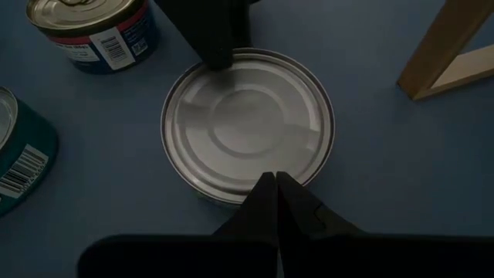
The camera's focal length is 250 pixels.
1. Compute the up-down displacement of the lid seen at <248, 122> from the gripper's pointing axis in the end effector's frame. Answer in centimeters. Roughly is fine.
2 cm up
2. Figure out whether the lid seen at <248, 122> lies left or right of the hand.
Left
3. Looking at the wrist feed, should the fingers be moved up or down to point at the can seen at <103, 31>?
Up
